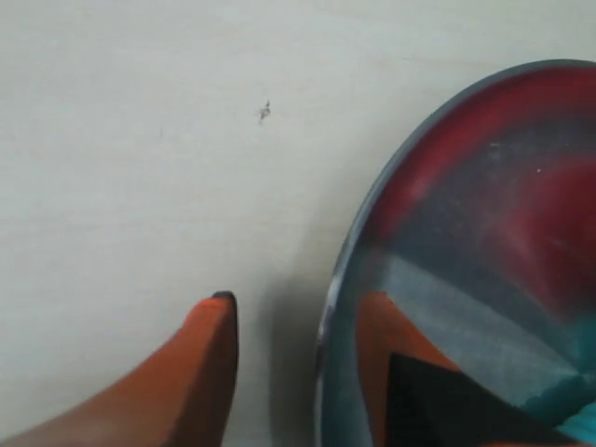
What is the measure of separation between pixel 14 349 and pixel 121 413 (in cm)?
10.3

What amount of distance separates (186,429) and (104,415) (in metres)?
0.012

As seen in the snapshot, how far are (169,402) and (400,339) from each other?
0.046 meters

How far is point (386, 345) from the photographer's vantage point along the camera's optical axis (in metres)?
0.092

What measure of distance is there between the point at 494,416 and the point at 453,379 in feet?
0.037

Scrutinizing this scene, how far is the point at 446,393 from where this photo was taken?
7.4cm

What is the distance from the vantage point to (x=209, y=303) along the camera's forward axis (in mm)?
105

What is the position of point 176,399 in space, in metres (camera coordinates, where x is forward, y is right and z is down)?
(0.070, -0.018, 0.030)

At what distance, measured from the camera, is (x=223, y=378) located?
0.327 feet

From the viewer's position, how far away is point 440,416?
2.63 inches

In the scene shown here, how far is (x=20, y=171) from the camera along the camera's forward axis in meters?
0.152

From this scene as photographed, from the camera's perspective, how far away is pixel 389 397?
8.9cm

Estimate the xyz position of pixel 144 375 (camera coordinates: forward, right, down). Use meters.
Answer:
(0.076, -0.025, 0.029)

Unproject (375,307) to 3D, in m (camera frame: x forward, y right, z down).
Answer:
(0.106, 0.018, 0.024)

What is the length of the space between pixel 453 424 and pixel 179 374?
4.3cm

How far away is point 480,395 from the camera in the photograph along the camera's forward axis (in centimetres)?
7.4

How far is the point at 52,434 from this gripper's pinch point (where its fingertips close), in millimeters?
69

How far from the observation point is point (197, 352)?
0.277 ft
